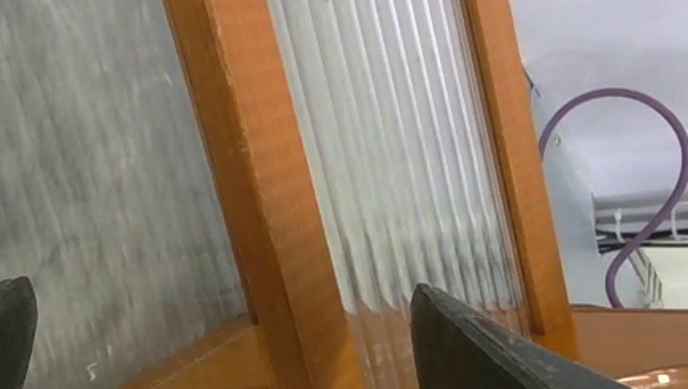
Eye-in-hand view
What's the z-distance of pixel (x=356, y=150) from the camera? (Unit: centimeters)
approx. 17.5 centimeters
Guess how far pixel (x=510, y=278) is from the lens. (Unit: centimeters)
approx. 24.3 centimeters
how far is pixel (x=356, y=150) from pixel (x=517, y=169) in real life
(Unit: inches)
approx. 3.5 inches
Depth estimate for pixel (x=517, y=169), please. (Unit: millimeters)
approx. 245 millimeters
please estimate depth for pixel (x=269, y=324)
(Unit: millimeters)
approx. 144 millimeters
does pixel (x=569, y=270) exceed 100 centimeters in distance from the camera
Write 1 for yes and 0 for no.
0
